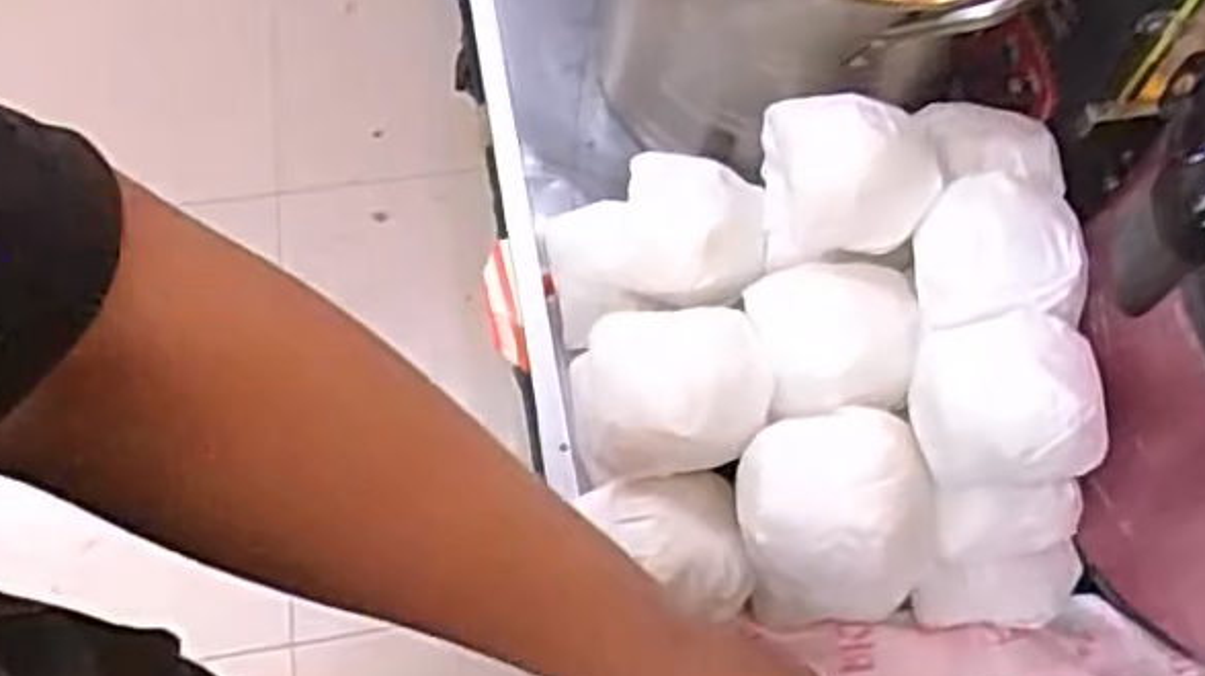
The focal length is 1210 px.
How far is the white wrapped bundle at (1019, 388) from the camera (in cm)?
50.1
